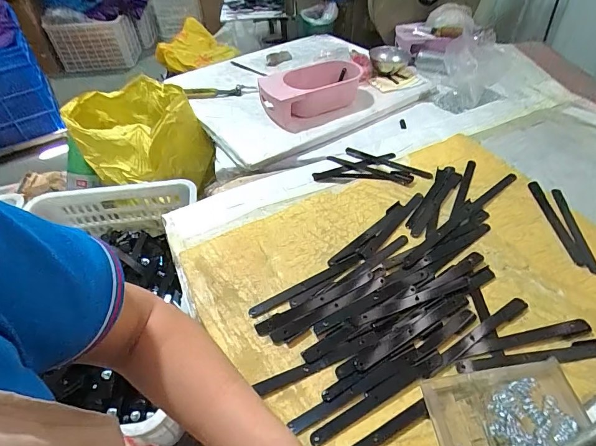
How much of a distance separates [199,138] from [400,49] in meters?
0.740

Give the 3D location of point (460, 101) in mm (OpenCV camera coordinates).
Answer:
(482, -360, 1101)

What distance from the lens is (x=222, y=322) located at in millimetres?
604

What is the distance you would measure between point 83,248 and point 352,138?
2.712 ft

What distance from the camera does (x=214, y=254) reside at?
68.7cm

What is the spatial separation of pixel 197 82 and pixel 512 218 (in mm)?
1109

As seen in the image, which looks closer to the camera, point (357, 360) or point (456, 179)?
point (357, 360)

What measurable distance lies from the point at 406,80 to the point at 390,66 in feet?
0.224

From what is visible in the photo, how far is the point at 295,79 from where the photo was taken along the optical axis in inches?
39.41

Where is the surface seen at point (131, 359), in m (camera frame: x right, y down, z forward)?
(-0.150, 0.123, 0.335)

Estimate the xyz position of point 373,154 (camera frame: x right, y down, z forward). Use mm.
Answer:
(186, -168, 917)

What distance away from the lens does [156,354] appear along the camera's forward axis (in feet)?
1.067

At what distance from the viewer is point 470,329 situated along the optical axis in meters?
0.579

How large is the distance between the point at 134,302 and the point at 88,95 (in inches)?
44.39

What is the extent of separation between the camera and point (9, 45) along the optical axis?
7.206 ft

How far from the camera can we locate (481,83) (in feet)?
3.620

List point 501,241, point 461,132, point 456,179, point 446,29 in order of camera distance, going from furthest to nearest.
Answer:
1. point 446,29
2. point 461,132
3. point 456,179
4. point 501,241

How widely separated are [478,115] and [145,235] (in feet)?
3.203

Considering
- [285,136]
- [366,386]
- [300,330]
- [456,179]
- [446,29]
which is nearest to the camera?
[366,386]

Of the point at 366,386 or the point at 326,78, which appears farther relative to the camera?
the point at 326,78

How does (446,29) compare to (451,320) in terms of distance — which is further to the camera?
(446,29)

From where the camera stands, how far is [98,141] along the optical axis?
1.099 meters

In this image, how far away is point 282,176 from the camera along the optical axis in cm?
86.7
